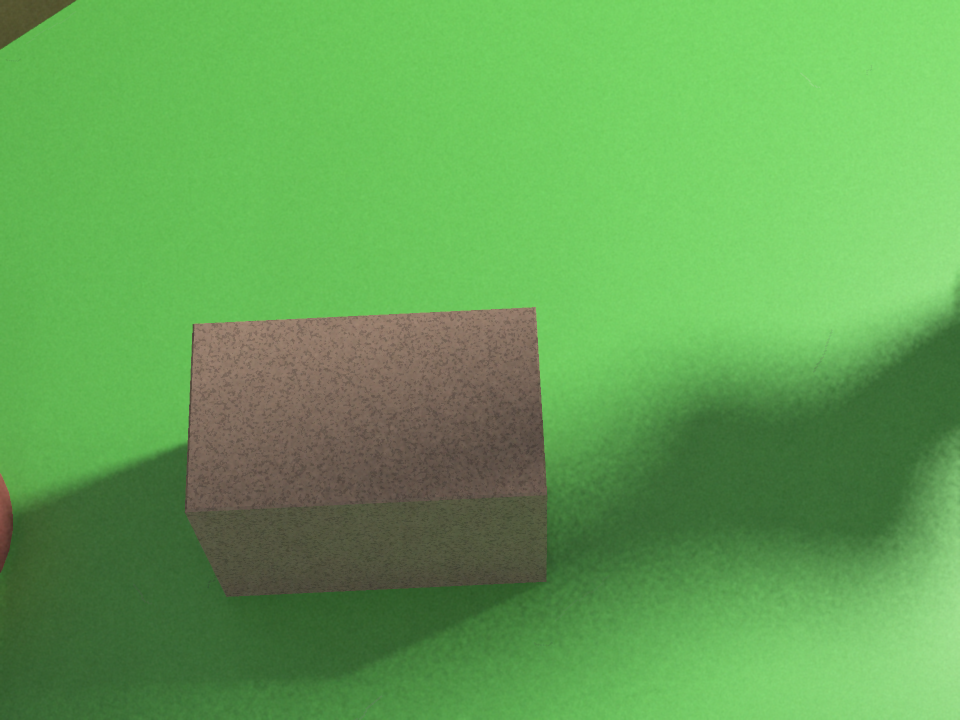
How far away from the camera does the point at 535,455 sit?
56.5cm

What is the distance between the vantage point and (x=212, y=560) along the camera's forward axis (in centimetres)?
60.0

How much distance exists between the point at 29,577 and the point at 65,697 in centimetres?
4.9

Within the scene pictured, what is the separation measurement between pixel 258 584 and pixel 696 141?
0.854 ft

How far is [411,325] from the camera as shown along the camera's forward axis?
58.8 centimetres

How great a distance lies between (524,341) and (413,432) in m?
0.050

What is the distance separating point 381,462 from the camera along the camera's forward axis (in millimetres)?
565

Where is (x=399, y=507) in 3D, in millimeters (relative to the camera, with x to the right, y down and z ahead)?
(-26, 48, 564)

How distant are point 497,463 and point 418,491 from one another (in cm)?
2.7

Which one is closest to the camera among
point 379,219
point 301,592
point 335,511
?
point 335,511

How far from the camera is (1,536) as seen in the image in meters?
0.637

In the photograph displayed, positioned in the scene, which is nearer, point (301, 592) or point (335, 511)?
point (335, 511)

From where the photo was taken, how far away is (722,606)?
628 millimetres

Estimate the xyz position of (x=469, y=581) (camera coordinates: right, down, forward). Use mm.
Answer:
(-4, 81, 630)

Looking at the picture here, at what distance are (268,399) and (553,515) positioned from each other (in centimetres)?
12.8

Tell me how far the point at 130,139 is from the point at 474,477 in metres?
0.258

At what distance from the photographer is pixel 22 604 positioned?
63.7cm

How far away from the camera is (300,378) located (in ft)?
1.903

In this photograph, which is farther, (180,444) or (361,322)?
(180,444)

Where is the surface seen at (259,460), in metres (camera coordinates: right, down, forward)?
(-0.072, 0.033, 0.567)

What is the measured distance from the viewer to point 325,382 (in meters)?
0.579

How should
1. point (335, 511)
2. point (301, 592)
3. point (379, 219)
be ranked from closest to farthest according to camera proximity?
point (335, 511) < point (301, 592) < point (379, 219)
